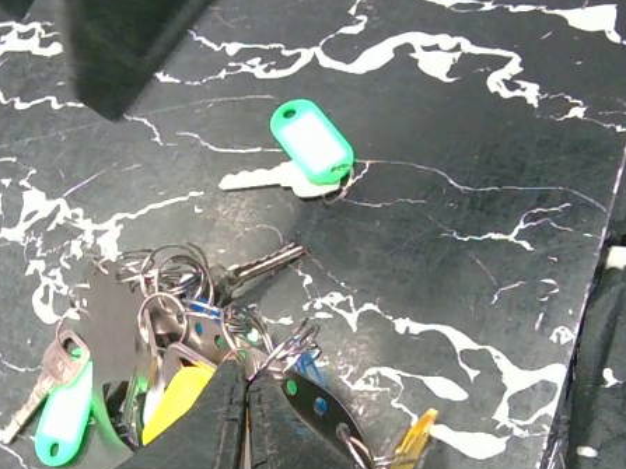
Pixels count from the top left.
4.6 centimeters: is the green-tagged key located at (314, 144) wider than that? Return a boolean.
False

the yellow tag located at (413, 444) or the bare silver key located at (67, 353) nearer to camera
yellow tag

